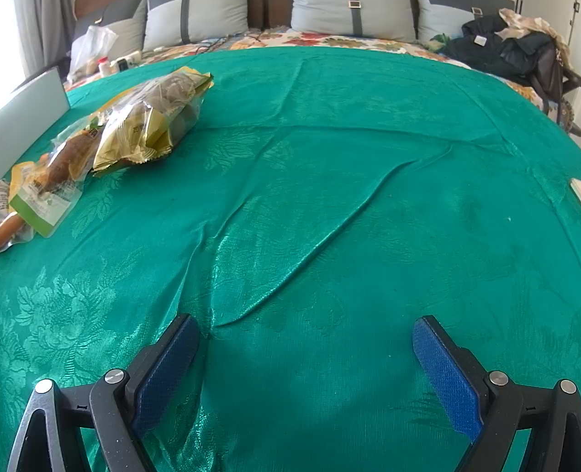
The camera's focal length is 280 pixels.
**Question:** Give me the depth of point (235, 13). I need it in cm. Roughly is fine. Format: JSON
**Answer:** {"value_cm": 97}

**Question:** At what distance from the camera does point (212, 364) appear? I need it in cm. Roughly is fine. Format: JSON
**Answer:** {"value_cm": 11}

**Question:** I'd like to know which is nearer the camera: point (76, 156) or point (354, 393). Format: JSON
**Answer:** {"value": "point (354, 393)"}

